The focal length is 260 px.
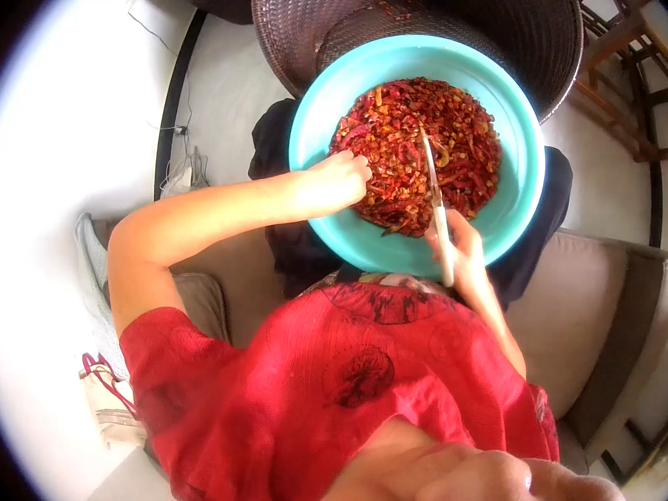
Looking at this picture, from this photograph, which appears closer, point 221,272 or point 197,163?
point 221,272

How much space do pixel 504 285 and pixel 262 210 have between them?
0.403m

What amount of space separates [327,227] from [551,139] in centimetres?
91.2

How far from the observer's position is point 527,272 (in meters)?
0.359

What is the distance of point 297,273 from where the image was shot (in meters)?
0.477

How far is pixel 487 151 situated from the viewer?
34.8 cm

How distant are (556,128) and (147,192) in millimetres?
1734

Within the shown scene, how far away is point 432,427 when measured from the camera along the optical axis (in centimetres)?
16.9

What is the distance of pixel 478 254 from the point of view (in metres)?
0.300

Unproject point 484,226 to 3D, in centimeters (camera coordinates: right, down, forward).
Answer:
(25.1, -4.2, 37.7)

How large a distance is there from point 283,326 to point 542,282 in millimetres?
523

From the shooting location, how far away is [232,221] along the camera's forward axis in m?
0.261

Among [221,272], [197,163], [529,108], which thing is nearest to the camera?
[529,108]

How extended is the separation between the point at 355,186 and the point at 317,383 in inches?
9.64

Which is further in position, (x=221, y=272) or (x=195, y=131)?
(x=195, y=131)

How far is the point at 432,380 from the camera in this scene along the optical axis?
0.200 meters

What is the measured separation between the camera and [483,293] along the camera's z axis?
0.299 metres

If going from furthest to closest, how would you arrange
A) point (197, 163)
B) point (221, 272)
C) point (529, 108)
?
point (197, 163)
point (221, 272)
point (529, 108)

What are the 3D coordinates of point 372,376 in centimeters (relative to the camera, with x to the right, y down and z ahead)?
(3.6, 12.3, 22.9)

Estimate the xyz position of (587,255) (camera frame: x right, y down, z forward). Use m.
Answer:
(0.613, 0.009, 0.393)

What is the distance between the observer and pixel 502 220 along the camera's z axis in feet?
1.123

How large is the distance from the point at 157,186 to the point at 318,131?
3.073 feet
